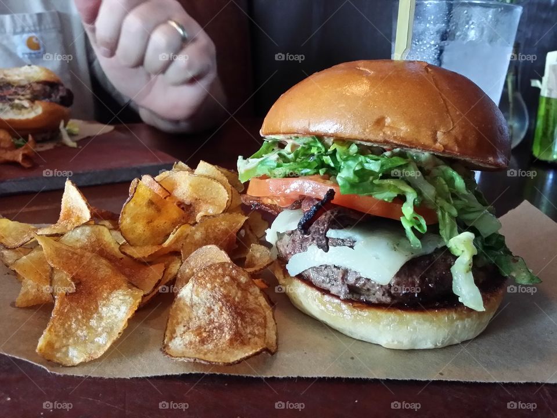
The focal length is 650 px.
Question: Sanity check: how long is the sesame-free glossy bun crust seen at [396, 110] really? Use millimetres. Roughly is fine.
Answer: ~104 mm.

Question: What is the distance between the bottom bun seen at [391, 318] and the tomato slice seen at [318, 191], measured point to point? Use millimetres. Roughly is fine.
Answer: ~67 mm.

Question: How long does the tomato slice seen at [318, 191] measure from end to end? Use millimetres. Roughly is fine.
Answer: ~90 mm.

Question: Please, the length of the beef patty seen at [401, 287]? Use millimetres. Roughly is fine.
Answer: ~103 mm.

